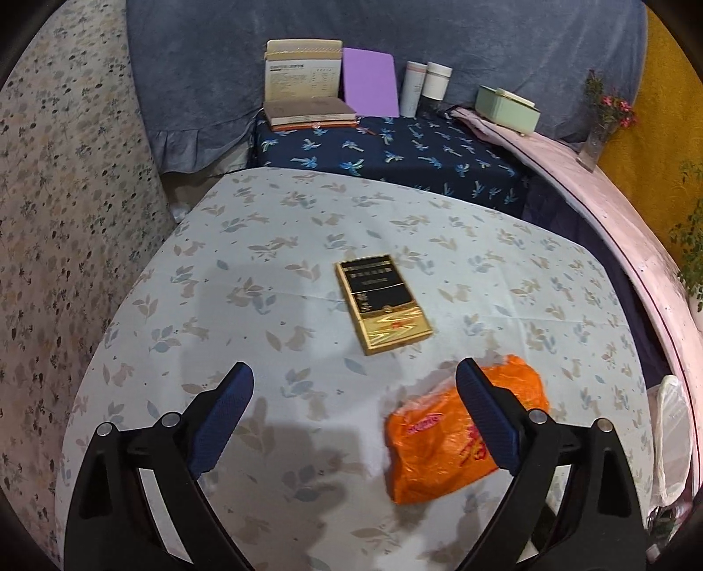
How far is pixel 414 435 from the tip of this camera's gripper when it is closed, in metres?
0.074

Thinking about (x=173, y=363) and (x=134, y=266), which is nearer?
(x=173, y=363)

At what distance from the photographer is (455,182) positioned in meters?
0.555

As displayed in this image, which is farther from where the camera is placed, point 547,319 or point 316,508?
point 547,319

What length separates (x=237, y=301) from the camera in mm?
223

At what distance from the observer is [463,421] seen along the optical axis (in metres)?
0.150

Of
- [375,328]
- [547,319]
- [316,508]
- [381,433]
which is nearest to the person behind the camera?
[316,508]

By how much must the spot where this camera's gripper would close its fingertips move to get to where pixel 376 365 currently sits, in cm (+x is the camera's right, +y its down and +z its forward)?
(1.9, 2.7, 7.1)

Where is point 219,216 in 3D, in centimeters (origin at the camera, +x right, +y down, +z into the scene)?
(-16.4, -8.4, 29.6)

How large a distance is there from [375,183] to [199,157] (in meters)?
0.537

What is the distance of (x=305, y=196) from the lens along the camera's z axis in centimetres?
33.5

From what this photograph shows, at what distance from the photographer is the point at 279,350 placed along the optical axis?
0.653 feet

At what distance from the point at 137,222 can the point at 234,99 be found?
39.1 centimetres

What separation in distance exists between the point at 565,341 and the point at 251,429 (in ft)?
1.042

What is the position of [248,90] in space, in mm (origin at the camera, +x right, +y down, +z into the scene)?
(-272, -509, 535)

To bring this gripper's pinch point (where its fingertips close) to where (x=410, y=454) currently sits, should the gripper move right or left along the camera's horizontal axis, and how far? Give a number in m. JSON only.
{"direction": "right", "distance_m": 0.036}

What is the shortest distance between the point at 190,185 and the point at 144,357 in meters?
0.709

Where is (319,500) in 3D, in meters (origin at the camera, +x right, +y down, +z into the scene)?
(-0.021, 0.140, 0.133)

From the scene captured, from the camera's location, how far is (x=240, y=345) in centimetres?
19.7

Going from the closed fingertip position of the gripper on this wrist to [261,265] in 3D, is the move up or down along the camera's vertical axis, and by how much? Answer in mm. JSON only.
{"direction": "up", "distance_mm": 53}

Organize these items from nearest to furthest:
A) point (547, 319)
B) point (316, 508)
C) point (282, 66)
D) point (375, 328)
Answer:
point (316, 508), point (375, 328), point (547, 319), point (282, 66)

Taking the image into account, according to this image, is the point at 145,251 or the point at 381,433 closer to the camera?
the point at 381,433

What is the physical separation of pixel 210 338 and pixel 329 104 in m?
0.634

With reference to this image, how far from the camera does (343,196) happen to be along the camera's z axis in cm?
34.0

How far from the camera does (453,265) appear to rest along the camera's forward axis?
0.918ft

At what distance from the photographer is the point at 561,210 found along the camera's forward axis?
1.905 feet

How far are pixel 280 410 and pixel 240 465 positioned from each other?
5.1 cm
